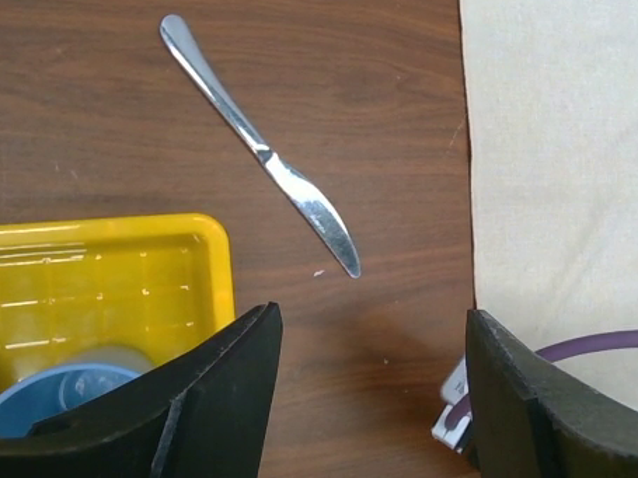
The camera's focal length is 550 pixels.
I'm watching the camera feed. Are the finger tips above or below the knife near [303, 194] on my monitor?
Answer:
Below
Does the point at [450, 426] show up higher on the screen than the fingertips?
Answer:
No
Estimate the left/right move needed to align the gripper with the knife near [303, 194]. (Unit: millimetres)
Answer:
Left 63 millimetres
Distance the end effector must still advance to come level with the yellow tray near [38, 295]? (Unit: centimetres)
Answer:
Approximately 11.3 centimetres
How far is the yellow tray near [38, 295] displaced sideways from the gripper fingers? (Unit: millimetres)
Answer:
Left 215 millimetres
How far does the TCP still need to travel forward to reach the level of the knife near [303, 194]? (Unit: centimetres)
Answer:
Approximately 20.9 centimetres
